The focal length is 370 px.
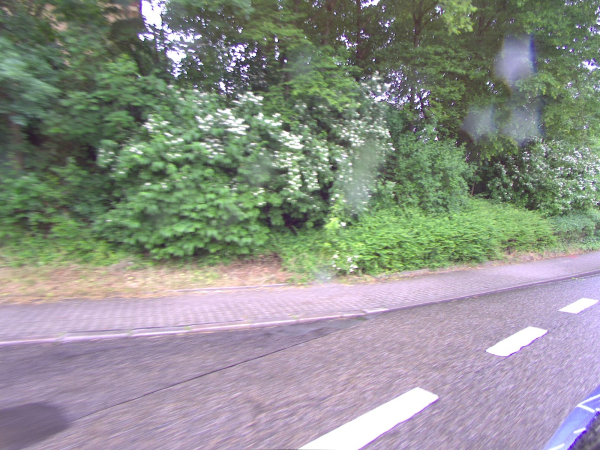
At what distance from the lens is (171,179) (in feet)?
23.4

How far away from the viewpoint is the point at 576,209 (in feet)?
50.3

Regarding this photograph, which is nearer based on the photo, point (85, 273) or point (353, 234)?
point (85, 273)

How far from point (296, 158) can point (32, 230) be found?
546 centimetres

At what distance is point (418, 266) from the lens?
30.9 feet

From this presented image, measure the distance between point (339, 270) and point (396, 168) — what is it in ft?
14.0

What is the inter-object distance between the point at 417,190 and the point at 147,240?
24.2ft

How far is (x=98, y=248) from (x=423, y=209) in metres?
8.20

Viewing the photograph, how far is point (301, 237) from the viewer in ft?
28.3

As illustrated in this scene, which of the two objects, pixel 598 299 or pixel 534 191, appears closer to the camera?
pixel 598 299

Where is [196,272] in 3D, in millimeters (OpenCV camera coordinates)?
(-2066, 919, 7374)

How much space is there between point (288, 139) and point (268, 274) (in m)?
2.66

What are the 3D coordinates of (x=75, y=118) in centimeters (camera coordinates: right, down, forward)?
(-439, -200, 715)

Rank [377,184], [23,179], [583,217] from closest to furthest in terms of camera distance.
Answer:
[23,179] < [377,184] < [583,217]

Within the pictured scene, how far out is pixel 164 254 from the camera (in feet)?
25.0

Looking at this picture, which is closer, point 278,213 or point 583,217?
point 278,213

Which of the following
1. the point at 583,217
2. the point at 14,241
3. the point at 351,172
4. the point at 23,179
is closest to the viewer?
the point at 23,179

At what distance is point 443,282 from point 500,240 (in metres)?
4.21

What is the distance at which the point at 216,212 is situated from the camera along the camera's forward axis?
7.27 meters

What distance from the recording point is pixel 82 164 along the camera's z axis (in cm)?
904

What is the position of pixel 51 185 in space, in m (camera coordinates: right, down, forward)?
(-5.11, -0.78, 7.51)

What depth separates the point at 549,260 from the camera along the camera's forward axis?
11.8m

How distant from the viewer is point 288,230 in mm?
9097
